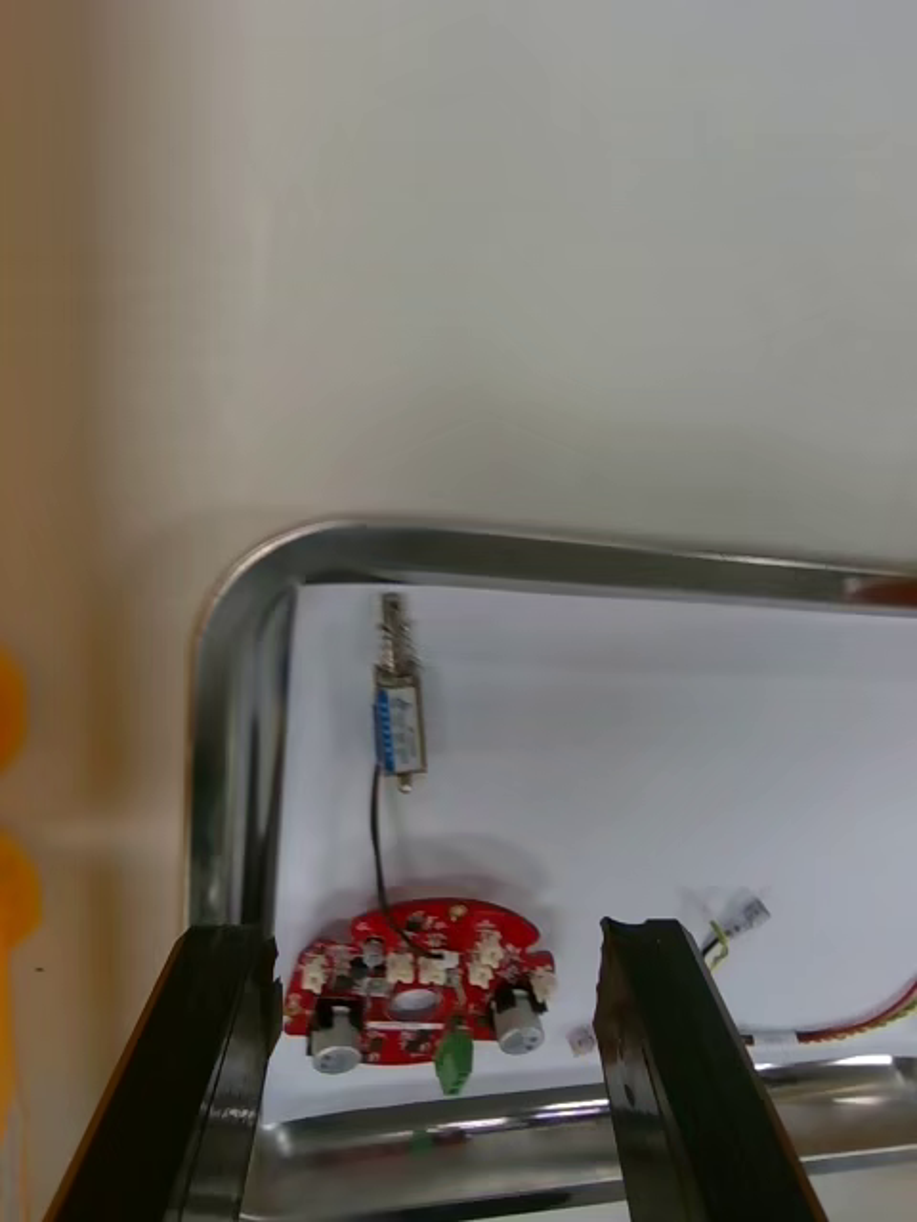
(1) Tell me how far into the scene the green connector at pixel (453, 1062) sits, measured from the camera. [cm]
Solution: 26.6 cm
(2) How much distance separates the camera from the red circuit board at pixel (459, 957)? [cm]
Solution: 25.0 cm
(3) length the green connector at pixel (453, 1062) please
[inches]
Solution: 0.9 in
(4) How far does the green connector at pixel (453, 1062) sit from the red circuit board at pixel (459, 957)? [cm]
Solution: 4.9 cm
